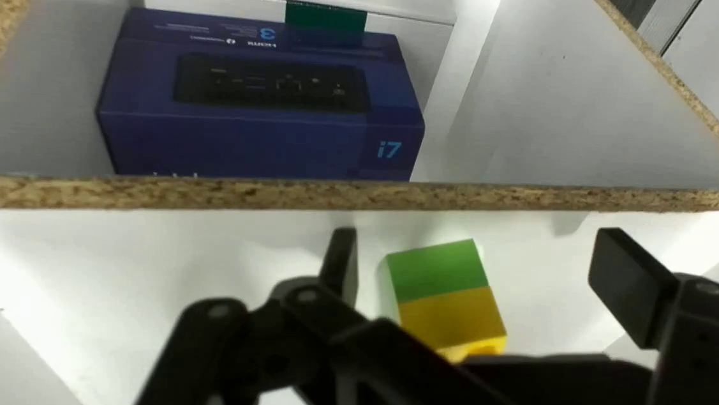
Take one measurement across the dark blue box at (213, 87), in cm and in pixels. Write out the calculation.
True size ~ 17.2 cm
Edge pixels: (102, 85), (416, 93)
Size in the image = sqrt((416 - 102)**2 + (93 - 85)**2) = 314 px
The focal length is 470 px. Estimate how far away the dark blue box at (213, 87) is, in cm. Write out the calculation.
Distance = focal length * true size / size in the image = 470 * 17.2 / 314 = 25.7 cm
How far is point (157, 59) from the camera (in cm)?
26.3
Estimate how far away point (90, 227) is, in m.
0.127
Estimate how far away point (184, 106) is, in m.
0.245
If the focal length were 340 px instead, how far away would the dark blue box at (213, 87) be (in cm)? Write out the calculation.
Distance = focal length * true size / size in the image = 340 * 17.2 / 314 = 18.6 cm
